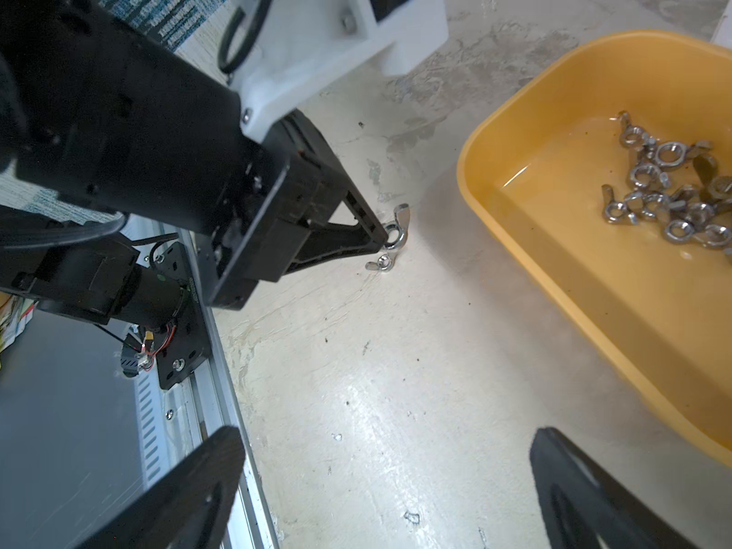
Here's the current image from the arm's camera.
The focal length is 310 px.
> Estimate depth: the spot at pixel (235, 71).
Approximately 11.4 centimetres.
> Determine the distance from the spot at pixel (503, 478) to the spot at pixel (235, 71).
Approximately 25.5 centimetres.
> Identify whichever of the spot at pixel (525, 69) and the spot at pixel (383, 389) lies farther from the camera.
The spot at pixel (525, 69).
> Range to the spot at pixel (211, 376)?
Approximately 35.8 centimetres.
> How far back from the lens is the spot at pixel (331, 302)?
Approximately 32.1 centimetres.
